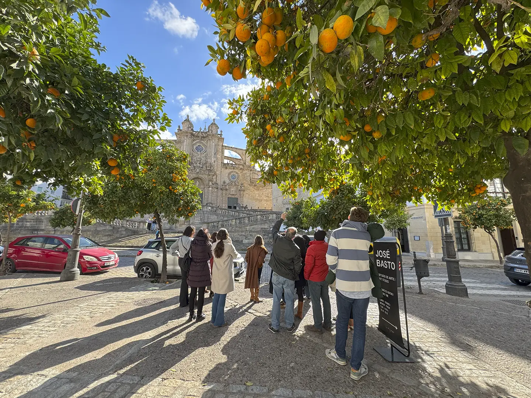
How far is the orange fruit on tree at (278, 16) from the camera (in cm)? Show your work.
Edges: (277, 7), (277, 25)
Physical size ~ 12.9 cm
Apparent size = 25 - 7 = 18 px
Focal length ~ 230 px
Depth = focal length * physical size / apparent size = 230 * 12.9 / 18 = 164.8 cm
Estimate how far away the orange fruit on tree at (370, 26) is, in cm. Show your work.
Edges: (372, 12), (374, 32)
Physical size ~ 11.2 cm
Apparent size = sqrt((374 - 372)**2 + (32 - 12)**2) = 20 px
Depth = focal length * physical size / apparent size = 230 * 11.2 / 20 = 128.8 cm
